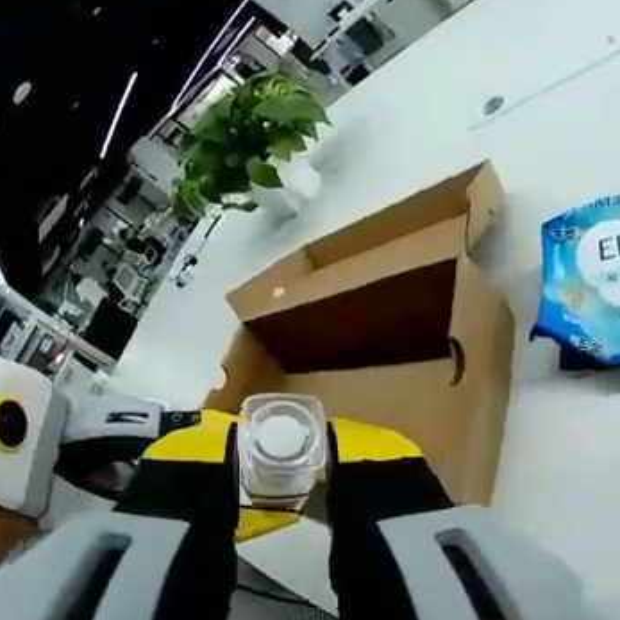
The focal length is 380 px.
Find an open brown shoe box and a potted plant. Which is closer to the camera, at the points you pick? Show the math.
Open brown shoe box: pixel (374, 354), depth ~ 35.5 cm
Potted plant: pixel (247, 143), depth ~ 68.4 cm
Comparison: 35.5 < 68.4
Closer: open brown shoe box
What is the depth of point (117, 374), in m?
1.395
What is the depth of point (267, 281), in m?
0.488
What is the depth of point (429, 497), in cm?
6.2
